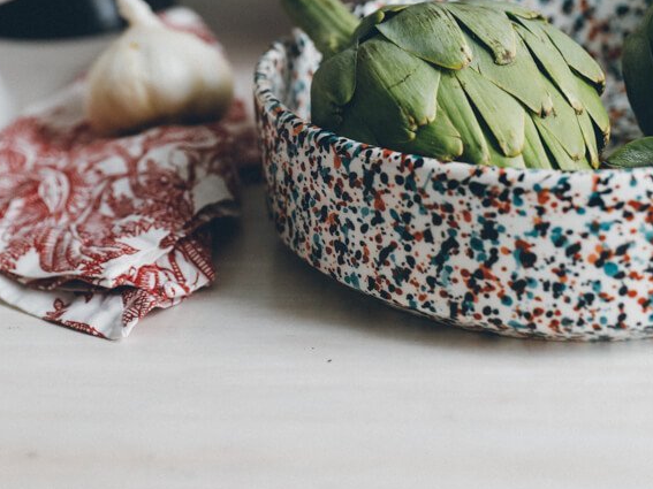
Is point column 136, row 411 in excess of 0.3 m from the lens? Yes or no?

Yes

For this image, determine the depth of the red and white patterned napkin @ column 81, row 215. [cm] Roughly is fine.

93 cm, roughly.

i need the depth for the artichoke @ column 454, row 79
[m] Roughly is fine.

0.82 m from the camera.

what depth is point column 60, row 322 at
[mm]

Approximately 864 mm.

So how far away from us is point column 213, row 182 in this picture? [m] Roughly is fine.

Depth: 0.94 m.

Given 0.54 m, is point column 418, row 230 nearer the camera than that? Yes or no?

No

